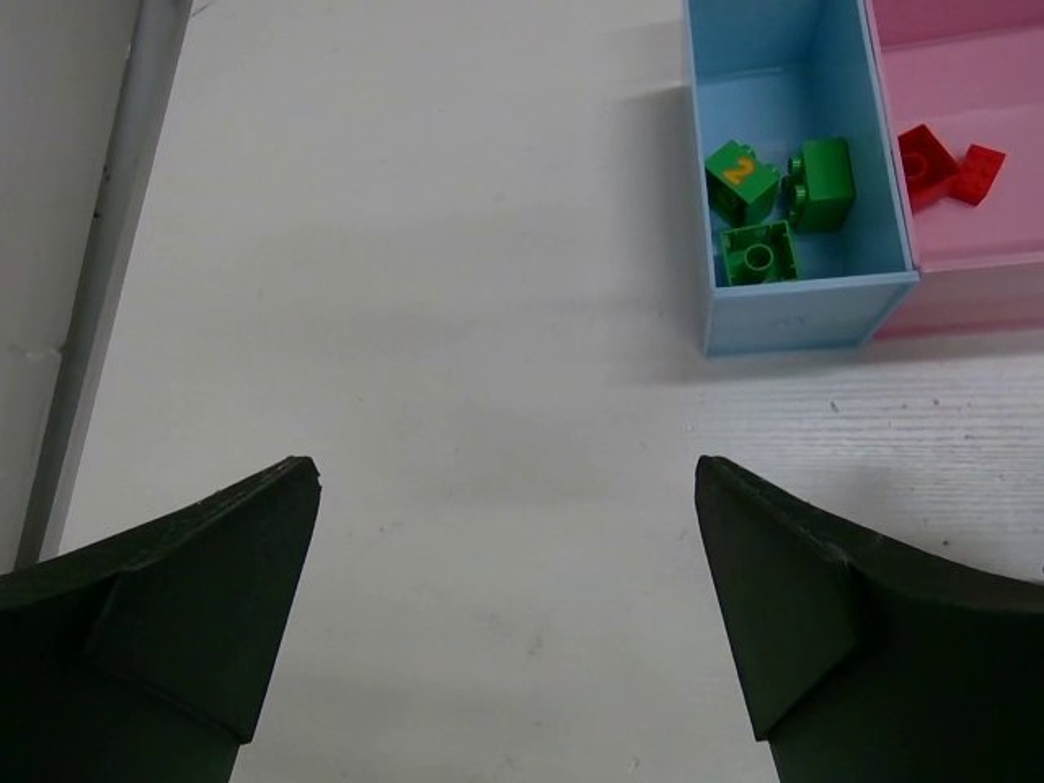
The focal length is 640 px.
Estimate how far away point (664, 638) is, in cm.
28.6
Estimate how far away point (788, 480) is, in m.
0.29
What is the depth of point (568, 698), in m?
0.29
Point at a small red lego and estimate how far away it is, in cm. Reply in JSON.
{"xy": [981, 167], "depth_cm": 29.9}
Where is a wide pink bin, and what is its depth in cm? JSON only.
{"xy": [963, 61], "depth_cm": 32.5}
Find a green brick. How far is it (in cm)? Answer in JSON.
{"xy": [741, 183], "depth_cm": 29.8}
